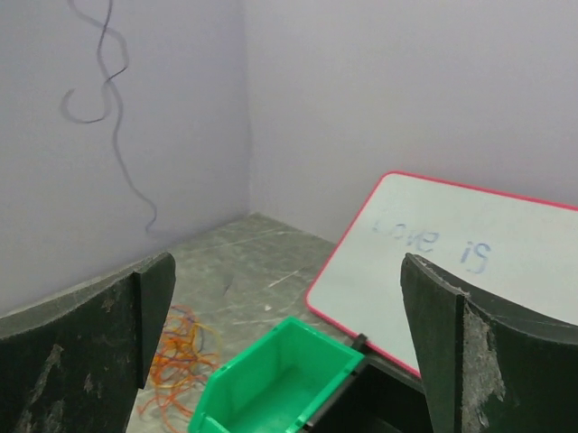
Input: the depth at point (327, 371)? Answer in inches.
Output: Roughly 20.1 in.
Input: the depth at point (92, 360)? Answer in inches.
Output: Roughly 3.7 in.
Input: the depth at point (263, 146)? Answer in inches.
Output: Roughly 39.2 in.
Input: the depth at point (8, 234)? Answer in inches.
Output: Roughly 26.7 in.
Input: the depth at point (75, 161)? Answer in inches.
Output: Roughly 28.6 in.
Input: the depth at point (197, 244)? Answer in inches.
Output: Roughly 35.7 in.
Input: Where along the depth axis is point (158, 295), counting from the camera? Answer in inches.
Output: Roughly 5.3 in.
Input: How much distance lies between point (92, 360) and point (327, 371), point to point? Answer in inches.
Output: Roughly 18.2 in.
